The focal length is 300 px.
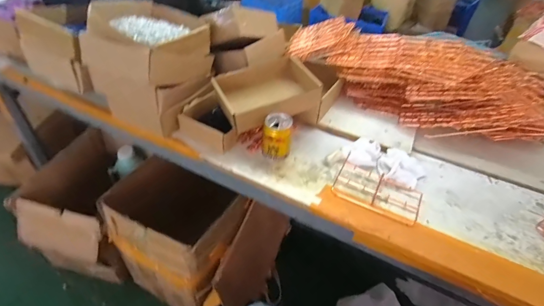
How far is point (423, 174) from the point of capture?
64.7cm

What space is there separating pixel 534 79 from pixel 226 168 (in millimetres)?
755

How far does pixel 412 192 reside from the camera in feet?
1.98

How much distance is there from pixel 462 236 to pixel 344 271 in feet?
2.16

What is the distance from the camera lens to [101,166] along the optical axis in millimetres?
1281

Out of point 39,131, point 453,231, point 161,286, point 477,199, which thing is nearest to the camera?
point 453,231

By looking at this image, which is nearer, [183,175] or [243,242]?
[183,175]

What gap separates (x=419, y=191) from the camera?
60.2 cm

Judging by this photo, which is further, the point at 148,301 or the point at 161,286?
the point at 148,301

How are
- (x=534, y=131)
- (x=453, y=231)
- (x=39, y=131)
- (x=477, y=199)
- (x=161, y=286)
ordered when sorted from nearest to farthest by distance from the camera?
(x=453, y=231) < (x=477, y=199) < (x=534, y=131) < (x=161, y=286) < (x=39, y=131)

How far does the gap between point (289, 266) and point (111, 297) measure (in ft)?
2.15

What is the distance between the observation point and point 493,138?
0.73 meters

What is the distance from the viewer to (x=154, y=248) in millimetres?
788

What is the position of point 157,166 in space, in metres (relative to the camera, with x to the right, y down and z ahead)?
(-0.317, 0.039, 0.810)

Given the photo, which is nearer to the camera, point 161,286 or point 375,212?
point 375,212

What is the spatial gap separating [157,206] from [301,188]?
43.5 centimetres

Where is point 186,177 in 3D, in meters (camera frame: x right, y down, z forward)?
(-0.240, 0.069, 0.823)

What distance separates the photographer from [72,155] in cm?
119.3

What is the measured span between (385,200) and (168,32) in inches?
23.11

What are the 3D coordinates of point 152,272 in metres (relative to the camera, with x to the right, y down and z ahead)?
(-0.353, 0.352, 0.859)

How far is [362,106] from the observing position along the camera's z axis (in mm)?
813

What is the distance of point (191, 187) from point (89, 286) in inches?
24.18

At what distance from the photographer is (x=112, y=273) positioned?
1.03 meters
